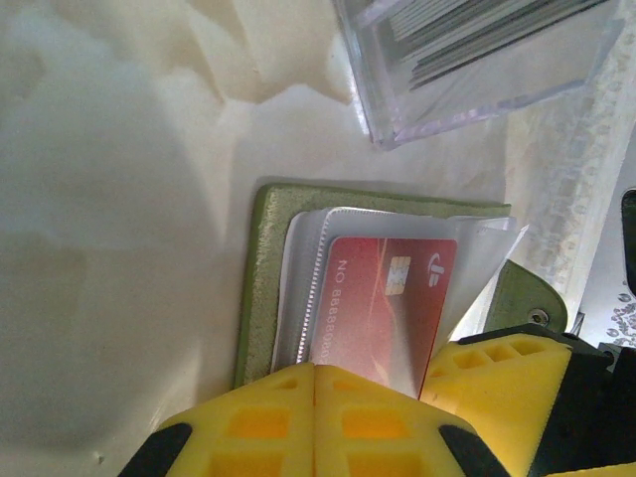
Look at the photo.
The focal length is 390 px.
Query: The surface at (x=340, y=267) and the surface at (x=576, y=215): how much farther off is the second one?
Result: 26.0 cm
Query: The surface at (x=244, y=47) — depth?
Result: 6.8 cm
Query: What distance is there between the surface at (x=616, y=422) and the surface at (x=576, y=215)?
Result: 26.4 cm
Query: I want to know how far the surface at (x=247, y=205) is from the camera.
Result: 7.7 cm
Query: What distance is the surface at (x=583, y=189) from the camera at?
Result: 34.3 cm
Query: how far is it the surface at (x=340, y=267) to the surface at (x=247, y=205)
Result: 2.6 cm
